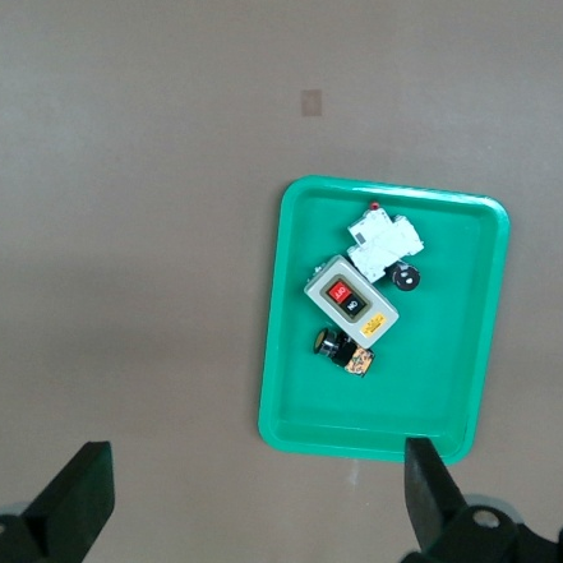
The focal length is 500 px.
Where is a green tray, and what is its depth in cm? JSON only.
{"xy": [420, 390], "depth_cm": 61.7}
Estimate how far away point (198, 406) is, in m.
0.619
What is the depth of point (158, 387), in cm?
61.4
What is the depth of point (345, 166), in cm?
57.8
